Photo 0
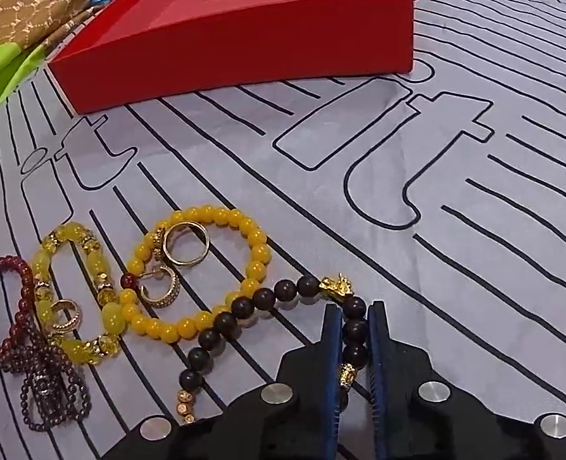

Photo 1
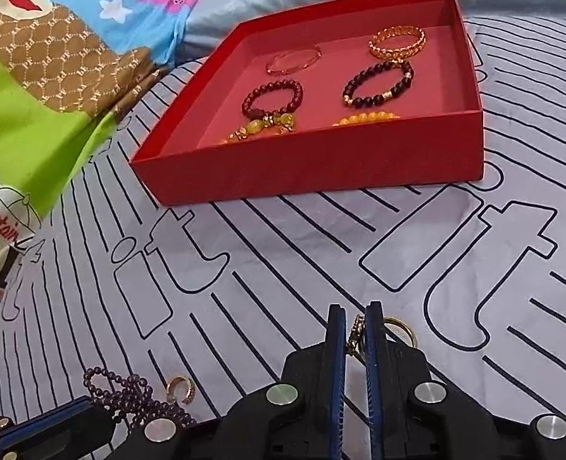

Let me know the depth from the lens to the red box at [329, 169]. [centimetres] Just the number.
23
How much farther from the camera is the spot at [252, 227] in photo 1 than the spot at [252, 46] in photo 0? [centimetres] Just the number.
6
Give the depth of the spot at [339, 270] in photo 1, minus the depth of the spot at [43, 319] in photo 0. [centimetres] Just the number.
5
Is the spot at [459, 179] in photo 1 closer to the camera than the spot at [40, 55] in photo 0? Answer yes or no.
yes
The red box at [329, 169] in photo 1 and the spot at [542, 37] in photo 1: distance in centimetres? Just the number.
26
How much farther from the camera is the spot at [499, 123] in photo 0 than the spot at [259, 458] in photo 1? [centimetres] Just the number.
10
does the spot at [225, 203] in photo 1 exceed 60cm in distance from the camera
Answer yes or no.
no
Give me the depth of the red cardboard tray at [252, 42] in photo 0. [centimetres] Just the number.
20
